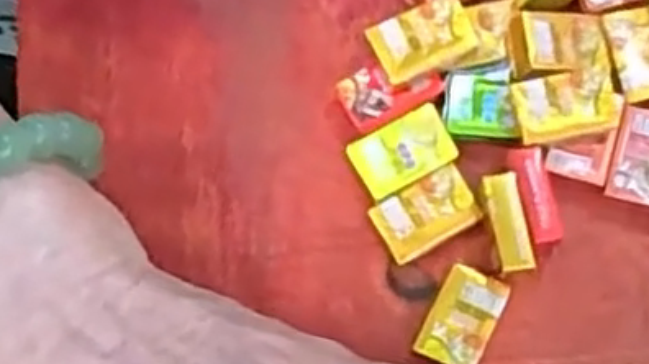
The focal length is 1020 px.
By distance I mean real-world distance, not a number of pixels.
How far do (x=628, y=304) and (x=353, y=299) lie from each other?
71 mm

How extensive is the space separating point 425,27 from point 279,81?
0.142ft

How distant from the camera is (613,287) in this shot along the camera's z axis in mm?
257

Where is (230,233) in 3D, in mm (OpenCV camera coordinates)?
(-24, 14, 270)

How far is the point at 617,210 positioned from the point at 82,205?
0.13 metres

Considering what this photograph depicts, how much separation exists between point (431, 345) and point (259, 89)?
0.08m

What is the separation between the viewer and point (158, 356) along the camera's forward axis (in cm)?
22.3

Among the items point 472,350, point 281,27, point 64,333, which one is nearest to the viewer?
point 64,333

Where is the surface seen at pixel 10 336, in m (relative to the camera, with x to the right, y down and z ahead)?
(-0.064, 0.032, 0.216)

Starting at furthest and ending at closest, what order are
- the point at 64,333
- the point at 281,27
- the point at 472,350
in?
1. the point at 281,27
2. the point at 472,350
3. the point at 64,333

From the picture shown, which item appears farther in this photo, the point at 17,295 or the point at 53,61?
the point at 53,61

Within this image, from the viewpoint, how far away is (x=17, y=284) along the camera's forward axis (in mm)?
220

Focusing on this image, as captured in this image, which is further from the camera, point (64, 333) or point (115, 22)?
point (115, 22)

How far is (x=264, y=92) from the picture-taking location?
0.28 metres

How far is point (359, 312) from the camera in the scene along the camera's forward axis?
261mm

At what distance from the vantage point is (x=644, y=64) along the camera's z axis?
262mm

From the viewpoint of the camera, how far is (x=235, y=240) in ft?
0.89

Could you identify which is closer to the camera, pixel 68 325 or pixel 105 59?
pixel 68 325

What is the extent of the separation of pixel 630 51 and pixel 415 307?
0.287 feet

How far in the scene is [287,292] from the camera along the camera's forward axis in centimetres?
26.5

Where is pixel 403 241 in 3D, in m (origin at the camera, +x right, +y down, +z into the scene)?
(0.020, 0.015, 0.258)

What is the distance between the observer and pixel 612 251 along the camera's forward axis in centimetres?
25.7
